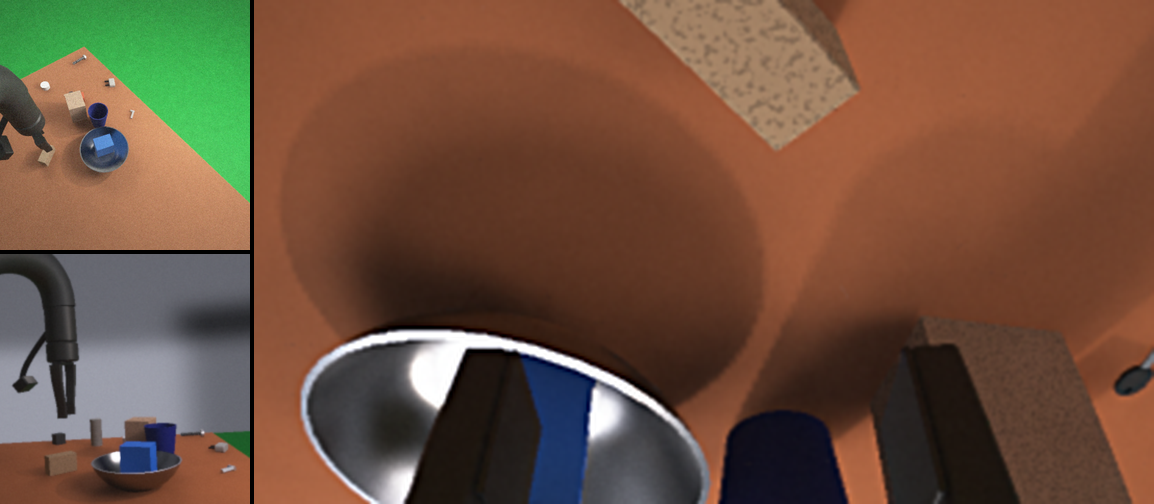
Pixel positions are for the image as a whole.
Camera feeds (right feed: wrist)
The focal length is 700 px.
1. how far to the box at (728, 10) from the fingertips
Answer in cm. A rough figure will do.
9 cm.
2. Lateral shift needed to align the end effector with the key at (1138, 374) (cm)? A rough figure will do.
Right: 22 cm.
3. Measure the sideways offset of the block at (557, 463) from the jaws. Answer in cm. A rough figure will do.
Left: 6 cm.
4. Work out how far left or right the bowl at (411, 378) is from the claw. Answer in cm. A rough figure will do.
Left: 14 cm.
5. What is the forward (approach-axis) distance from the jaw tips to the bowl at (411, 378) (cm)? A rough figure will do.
12 cm.
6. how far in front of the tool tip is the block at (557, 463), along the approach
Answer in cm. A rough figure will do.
7 cm.
